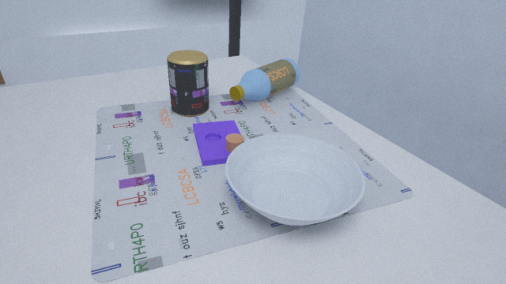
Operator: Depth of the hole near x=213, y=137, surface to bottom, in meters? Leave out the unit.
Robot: 0.006
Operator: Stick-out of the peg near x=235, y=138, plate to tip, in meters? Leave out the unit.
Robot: 0.019
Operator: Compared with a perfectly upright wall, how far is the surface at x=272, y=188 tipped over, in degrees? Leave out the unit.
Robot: 90
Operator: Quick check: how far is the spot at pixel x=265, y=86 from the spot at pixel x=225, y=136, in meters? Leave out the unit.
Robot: 0.168
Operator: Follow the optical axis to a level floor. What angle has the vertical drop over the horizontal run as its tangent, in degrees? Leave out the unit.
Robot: 33
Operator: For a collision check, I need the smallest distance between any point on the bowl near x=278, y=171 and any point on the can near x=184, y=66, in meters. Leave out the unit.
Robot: 0.183
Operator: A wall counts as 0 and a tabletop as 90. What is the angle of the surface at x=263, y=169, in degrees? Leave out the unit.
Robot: 41
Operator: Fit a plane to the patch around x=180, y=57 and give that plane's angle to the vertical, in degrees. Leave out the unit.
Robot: 89
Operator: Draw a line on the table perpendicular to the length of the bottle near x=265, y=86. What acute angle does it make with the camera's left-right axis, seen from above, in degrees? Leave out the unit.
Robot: 38
